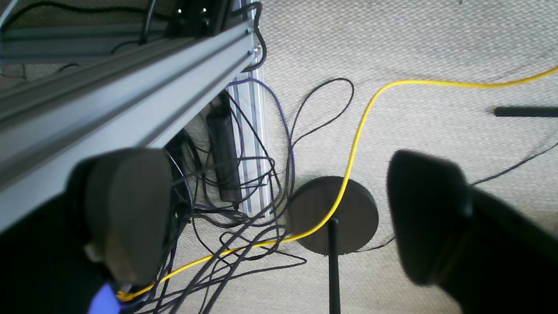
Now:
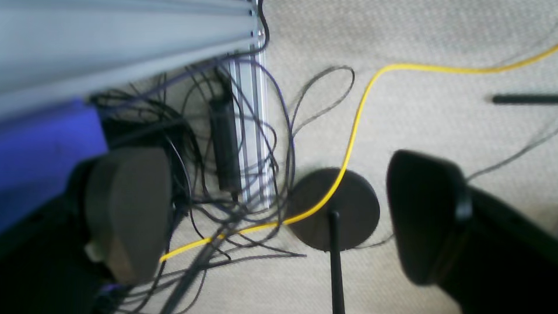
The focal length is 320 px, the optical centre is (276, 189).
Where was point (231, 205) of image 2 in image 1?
[233, 213]
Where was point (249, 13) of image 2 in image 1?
[246, 33]
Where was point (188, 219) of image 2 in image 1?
[190, 225]
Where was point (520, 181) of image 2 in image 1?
[518, 190]
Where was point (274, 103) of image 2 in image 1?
[273, 113]
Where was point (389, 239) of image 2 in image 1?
[388, 242]
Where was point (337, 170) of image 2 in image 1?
[337, 178]
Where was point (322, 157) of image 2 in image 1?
[322, 166]
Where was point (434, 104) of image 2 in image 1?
[435, 115]
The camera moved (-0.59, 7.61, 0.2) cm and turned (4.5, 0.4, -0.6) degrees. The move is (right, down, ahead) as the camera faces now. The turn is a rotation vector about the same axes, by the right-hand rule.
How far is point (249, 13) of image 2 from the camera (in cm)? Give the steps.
Match in image 1: (246, 33)
Lens distortion: small
Without the rotation = (246, 33) rotated by (-4.5, -0.4, 0.6) degrees = (246, 63)
Parallax in y = 63 - 13 = 50 px
Pixels from centre = 63 - 189 = -126 px
Depth = (focal length * move down - pixels from centre * move ahead) / parallax = (320 * 7.61 - (-126) * 0.2) / 50 = (2435.2 - (-25.2)) / 50 = 2460.4 / 50 = 49.2 cm
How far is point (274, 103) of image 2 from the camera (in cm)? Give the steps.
Match in image 1: (273, 113)
Lens distortion: small
Without the rotation = (273, 113) rotated by (-4.5, -0.4, 0.6) degrees = (271, 139)
Parallax in y = 139 - 103 = 36 px
Pixels from centre = 139 - 189 = -50 px
Depth = (focal length * move down - pixels from centre * move ahead) / parallax = (320 * 7.61 - (-50) * 0.2) / 36 = (2435.2 - (-10)) / 36 = 2445.2 / 36 = 67.9 cm
